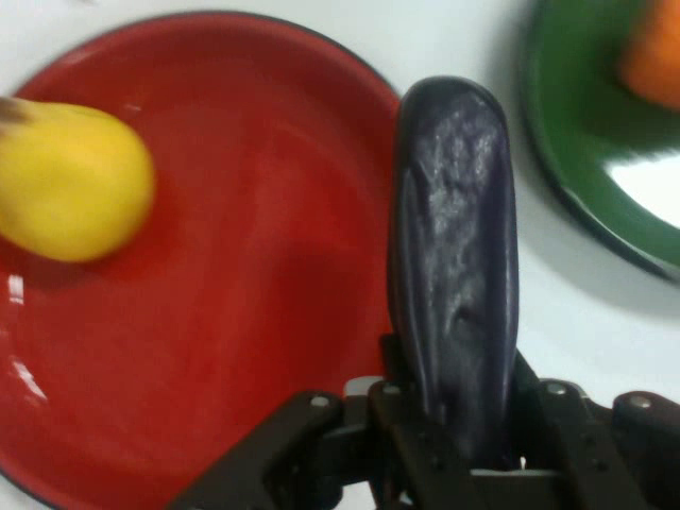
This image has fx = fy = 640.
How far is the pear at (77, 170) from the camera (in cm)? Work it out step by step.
Real size ≈ 7.0 cm
Opposite edges: (77, 105), (77, 261)
Apparent size = 261 - 105 = 156 px
Depth = focal length · real size / apparent size = 640 · 7.0 / 156 = 28.7 cm
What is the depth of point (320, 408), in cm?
13.2
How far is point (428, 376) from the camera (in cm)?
14.9
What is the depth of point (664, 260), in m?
0.299
